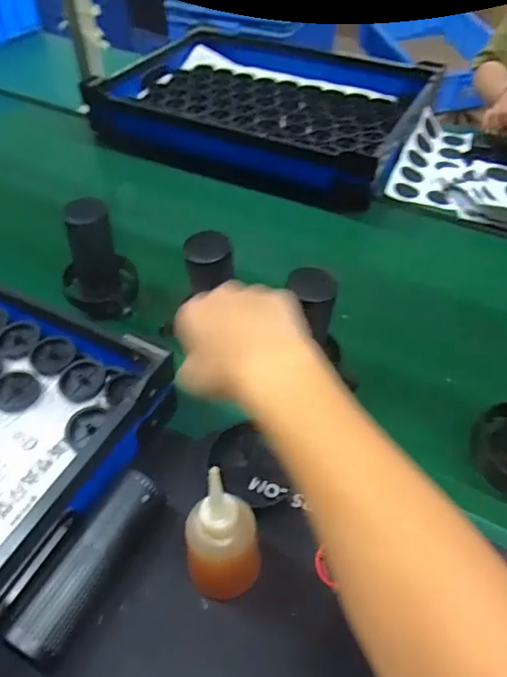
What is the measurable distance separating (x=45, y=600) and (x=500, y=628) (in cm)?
36.1

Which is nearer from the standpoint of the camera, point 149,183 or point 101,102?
point 101,102

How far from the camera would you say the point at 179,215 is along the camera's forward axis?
121.2 centimetres

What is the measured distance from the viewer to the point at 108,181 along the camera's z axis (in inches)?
50.36

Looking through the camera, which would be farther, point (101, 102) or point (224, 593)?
point (101, 102)

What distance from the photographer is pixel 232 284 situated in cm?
36.6

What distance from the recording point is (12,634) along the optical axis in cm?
41.7

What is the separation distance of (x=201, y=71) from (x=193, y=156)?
33.6cm

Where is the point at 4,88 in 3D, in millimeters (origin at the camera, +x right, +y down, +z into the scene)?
(-682, -685, 1440)

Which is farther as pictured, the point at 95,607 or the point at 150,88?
the point at 150,88

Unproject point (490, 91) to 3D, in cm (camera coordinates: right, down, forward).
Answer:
(54.2, -56.4, 119.9)

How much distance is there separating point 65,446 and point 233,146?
71.3cm

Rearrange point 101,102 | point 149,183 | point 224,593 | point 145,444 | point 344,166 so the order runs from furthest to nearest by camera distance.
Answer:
point 149,183 > point 101,102 > point 344,166 > point 145,444 > point 224,593

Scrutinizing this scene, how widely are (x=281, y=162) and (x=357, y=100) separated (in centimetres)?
32.8

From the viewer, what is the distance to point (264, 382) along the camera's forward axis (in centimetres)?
29.2

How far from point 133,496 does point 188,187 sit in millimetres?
823

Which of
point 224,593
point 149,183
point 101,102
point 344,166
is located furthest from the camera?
point 149,183

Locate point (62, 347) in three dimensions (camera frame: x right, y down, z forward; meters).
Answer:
(-0.230, 0.011, 0.630)

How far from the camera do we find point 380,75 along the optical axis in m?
1.276

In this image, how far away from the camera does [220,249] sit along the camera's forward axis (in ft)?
1.907

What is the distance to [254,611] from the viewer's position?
457 millimetres

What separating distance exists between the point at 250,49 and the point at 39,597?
1336mm

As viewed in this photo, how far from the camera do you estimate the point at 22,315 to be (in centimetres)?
67.4
